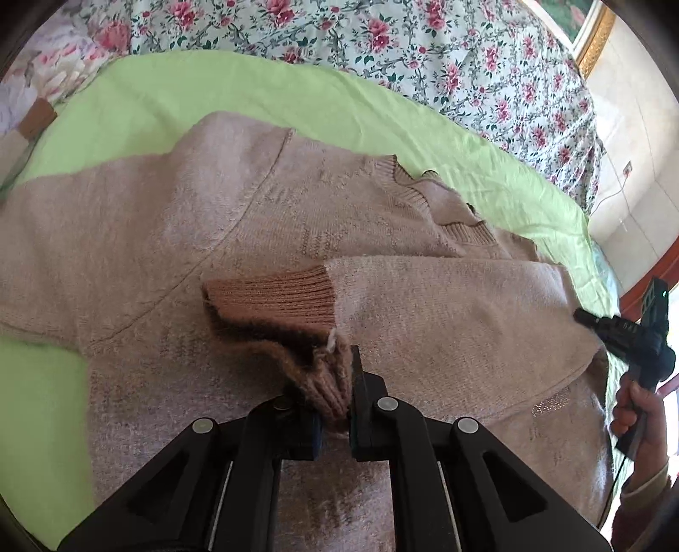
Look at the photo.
which of the point at x=411, y=357 and the point at x=299, y=486 does the camera see from farther away -> The point at x=411, y=357
How far away from the viewer does the point at x=365, y=421 sit? -> 7.2 cm
camera to the point at x=329, y=292 distance pls -> 12.3 cm
Is it the point at x=341, y=509 or the point at x=272, y=147 that's farther from the camera? -> The point at x=272, y=147
